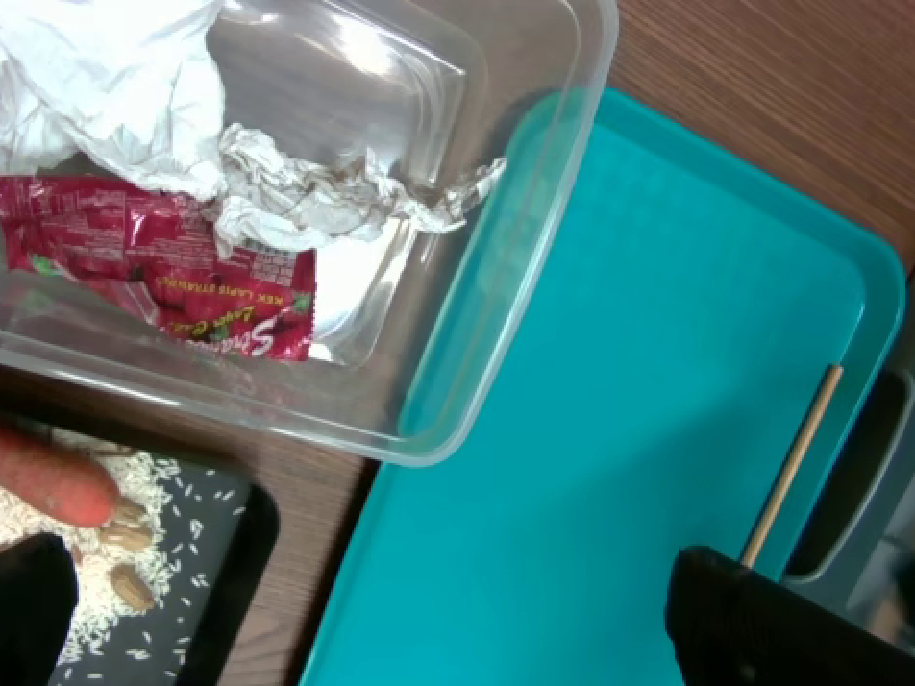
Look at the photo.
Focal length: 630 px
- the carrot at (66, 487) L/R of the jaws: Left
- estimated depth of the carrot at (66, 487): 10.6 inches
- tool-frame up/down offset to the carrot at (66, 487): Down 4.0 inches
